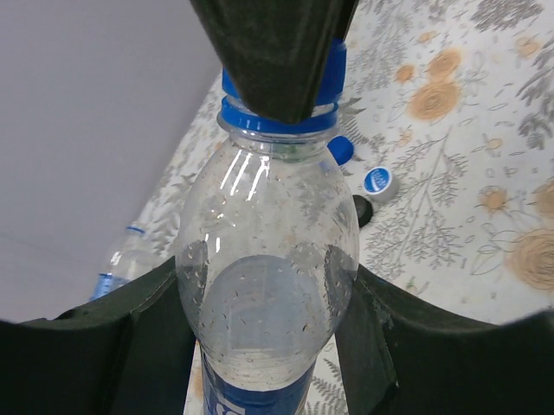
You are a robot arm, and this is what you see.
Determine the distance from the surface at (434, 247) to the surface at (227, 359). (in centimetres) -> 21.3cm
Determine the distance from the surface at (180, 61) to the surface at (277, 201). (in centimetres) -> 64.9cm
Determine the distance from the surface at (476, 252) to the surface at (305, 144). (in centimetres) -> 21.6cm
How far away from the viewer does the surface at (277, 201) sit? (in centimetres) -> 8.6cm
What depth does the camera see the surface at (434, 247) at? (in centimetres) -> 26.2cm
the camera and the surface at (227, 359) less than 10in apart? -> yes
